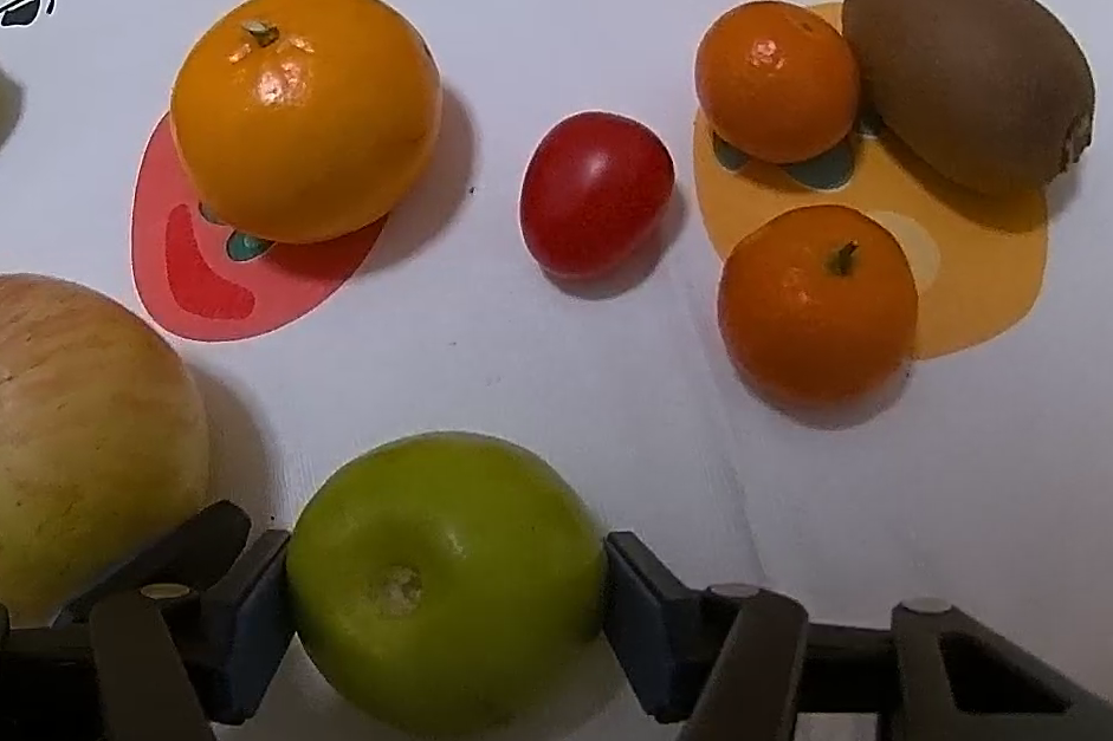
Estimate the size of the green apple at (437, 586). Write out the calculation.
Real size ≈ 4.4 cm
Endpoints: (336, 688), (552, 471)
Size in pixels = √((552 - 336)² + (688 - 471)²) = 306 px
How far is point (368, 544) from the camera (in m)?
0.118
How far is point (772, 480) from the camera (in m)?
0.165
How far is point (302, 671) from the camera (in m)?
0.172
